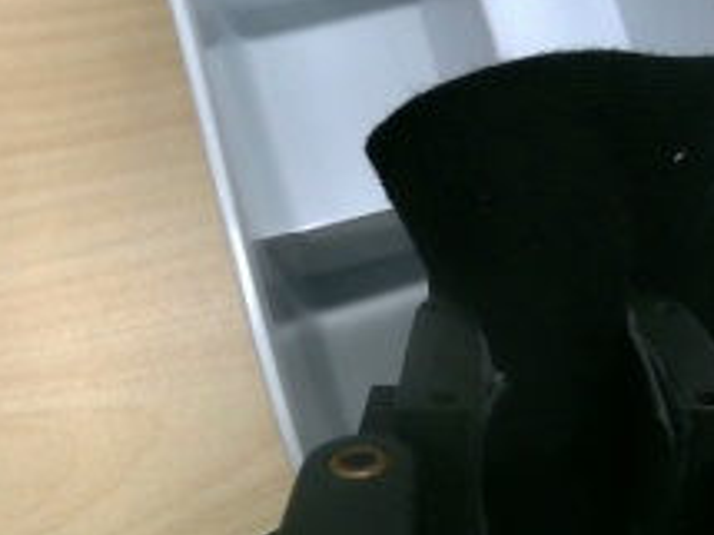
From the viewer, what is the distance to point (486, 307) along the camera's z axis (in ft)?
0.30

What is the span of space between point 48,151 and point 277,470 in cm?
10.5

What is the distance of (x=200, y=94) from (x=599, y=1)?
14.7cm

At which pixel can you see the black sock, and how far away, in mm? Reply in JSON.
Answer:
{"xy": [589, 237], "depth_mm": 88}

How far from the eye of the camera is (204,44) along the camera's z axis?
0.14 m

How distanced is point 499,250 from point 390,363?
0.375 feet

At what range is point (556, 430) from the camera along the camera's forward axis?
0.300 feet

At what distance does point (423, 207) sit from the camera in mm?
93

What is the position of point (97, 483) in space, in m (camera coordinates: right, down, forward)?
(-0.065, 0.056, 0.196)

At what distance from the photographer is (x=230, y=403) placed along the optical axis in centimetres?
20.0

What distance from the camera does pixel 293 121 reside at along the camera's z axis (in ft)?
0.69

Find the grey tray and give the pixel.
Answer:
[273, 287]

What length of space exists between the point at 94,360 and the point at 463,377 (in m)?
0.15

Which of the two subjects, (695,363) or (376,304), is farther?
(376,304)

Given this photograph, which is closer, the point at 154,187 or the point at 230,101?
the point at 230,101

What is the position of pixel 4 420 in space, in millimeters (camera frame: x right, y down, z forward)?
(-88, 39, 199)

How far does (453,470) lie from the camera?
0.07 metres

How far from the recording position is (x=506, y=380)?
0.300 feet

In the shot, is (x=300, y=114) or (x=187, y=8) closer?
(x=187, y=8)
